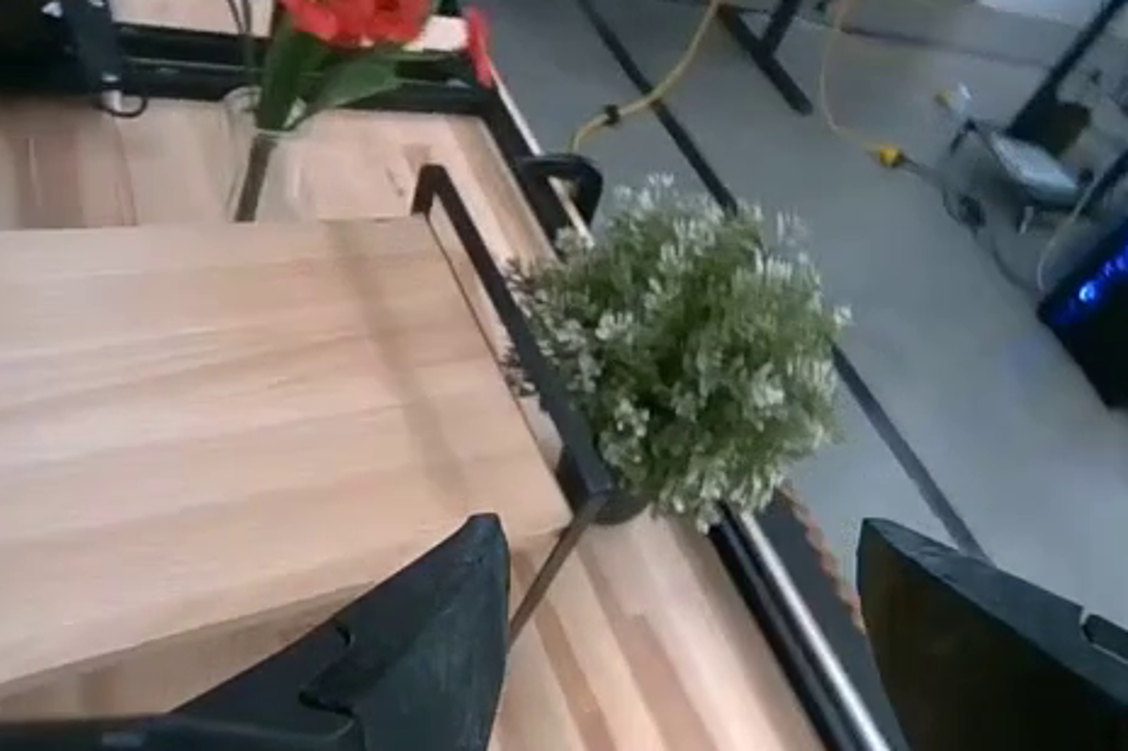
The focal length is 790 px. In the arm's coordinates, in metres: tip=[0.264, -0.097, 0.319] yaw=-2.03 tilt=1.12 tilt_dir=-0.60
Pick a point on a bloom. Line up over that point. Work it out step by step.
Bloom: at (346, 18)
Going straight down, the gripper lands: below the image
Offset right in the image ≈ -0.114 m
Offset up in the image ≈ 0.289 m
Image right, in the arm's axes = (cos(yaw), sin(yaw)) = (cos(-2.03), sin(-2.03)) = (-0.443, -0.896)
Image up, in the arm's axes = (-sin(yaw), cos(yaw)) = (0.896, -0.443)
Move = offset right × image right + offset up × image up = -0.114 × (-0.443, -0.896) + 0.289 × (0.896, -0.443) = (0.309, -0.026) m
Target = tip + move = (0.264, -0.097) + (0.309, -0.026) = (0.573, -0.123) m
Length of the move = √(0.309² + (-0.026)²) = 0.310 m
Lined up before the move (within 0.02 m)? 0.310 ≥ 0.02, so no
